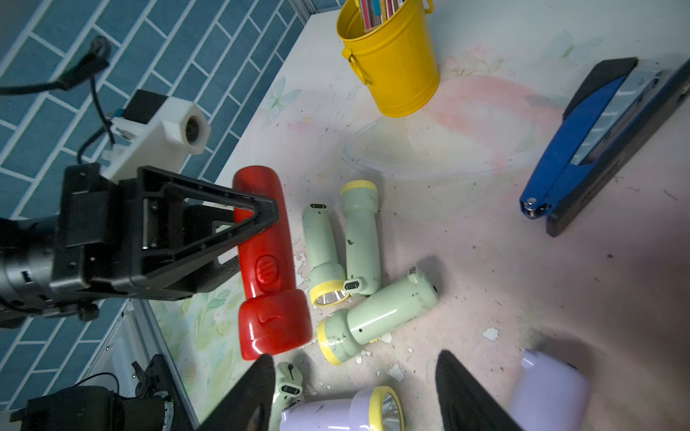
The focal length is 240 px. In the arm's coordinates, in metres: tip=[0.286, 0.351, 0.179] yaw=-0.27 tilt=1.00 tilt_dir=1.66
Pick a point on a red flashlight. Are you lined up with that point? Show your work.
Red flashlight: at (274, 320)
Where the gripper would land, going straight down: (436, 354)
Gap right in the image ≈ -0.058 m
Gap up in the image ≈ 0.017 m
Image right, in the arm's axes = (cos(yaw), sin(yaw)) = (cos(-0.27), sin(-0.27)) = (0.964, -0.267)
Image up, in the arm's axes = (-sin(yaw), cos(yaw)) = (0.267, 0.964)
Move = gap right · image right + gap up · image up = -0.058 · (0.964, -0.267) + 0.017 · (0.267, 0.964) = (-0.051, 0.032) m
New position = tip + move = (0.286, 0.351) + (-0.051, 0.032) = (0.235, 0.383) m
Distance to move = √((-0.051)² + 0.032²) = 0.060 m
Lined up (within 0.02 m)? 0.060 ≥ 0.02, so no
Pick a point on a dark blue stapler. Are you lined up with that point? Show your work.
Dark blue stapler: at (631, 93)
Where the gripper would land, going straight down: (436, 354)
Gap right in the image ≈ 0.184 m
Gap up in the image ≈ 0.179 m
Image right, in the arm's axes = (cos(yaw), sin(yaw)) = (cos(-0.27), sin(-0.27)) = (0.964, -0.267)
Image up, in the arm's axes = (-sin(yaw), cos(yaw)) = (0.267, 0.964)
Move = gap right · image right + gap up · image up = 0.184 · (0.964, -0.267) + 0.179 · (0.267, 0.964) = (0.225, 0.123) m
New position = tip + move = (0.286, 0.351) + (0.225, 0.123) = (0.511, 0.474) m
Distance to move = √(0.225² + 0.123²) = 0.256 m
Lined up (within 0.02 m)? 0.256 ≥ 0.02, so no
